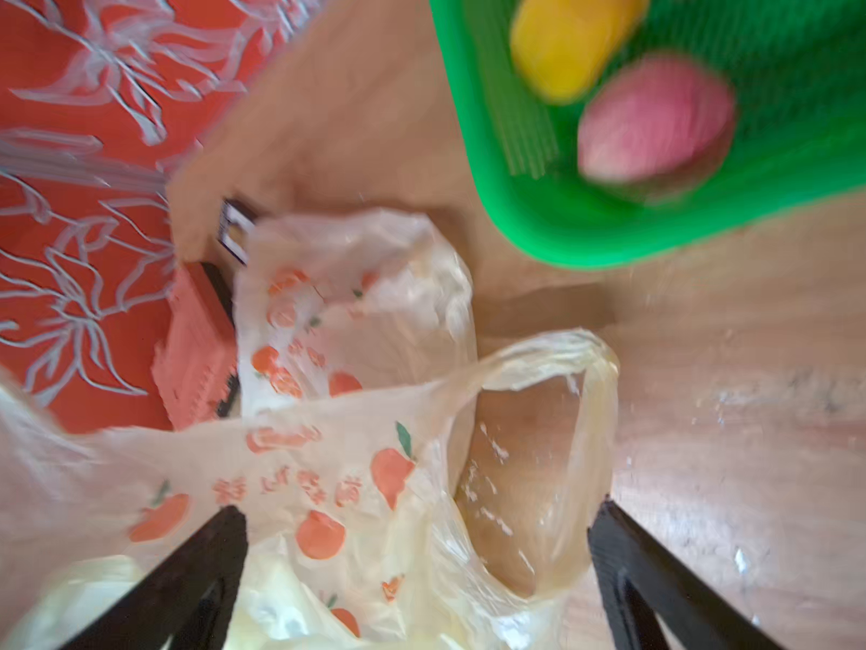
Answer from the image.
Q: If this image is rotated 90 degrees counterclockwise, would the yellow fruit at (567, 34) end up above or below the gripper?
A: above
Q: To drag the green basket at (838, 71) away from the centre of the photo, which way should it be pulled, left or right?
A: right
Q: To spot the yellow fruit at (567, 34) near the end of an edge-to-edge sweep of the photo, should the sweep begin at the left or right edge?
A: left
